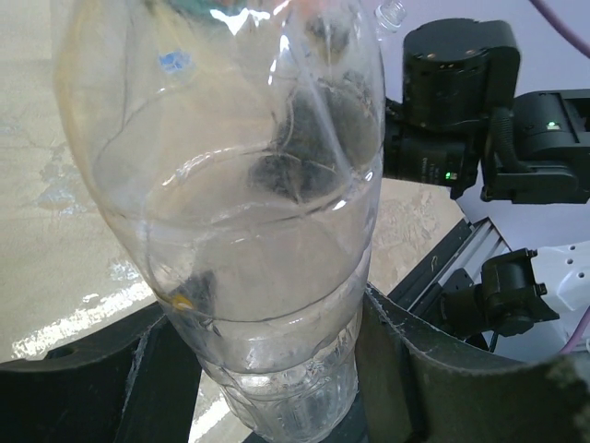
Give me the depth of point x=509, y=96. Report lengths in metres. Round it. about 0.24 metres
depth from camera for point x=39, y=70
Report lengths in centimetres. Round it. about 35 centimetres
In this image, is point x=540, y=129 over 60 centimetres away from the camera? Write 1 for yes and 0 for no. 0
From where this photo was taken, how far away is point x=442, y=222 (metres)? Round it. about 0.64 metres
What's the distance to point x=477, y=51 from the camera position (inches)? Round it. about 8 inches
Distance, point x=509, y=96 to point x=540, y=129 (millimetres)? about 41 millimetres
